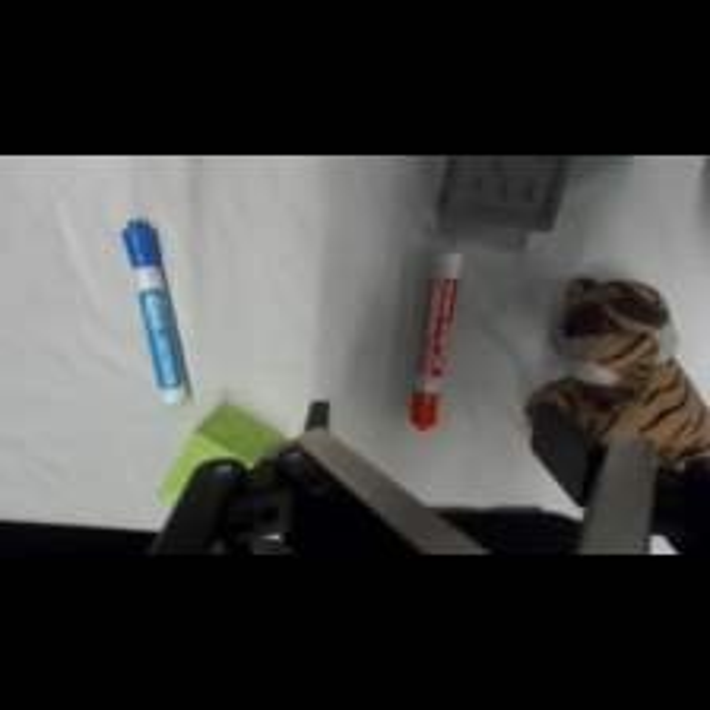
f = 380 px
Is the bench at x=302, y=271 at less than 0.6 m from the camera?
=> yes
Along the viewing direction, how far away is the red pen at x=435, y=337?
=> approx. 0.243 m
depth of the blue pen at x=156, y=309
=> approx. 0.251 m
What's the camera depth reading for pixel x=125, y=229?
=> approx. 0.241 m
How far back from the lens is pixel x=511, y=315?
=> approx. 0.259 m
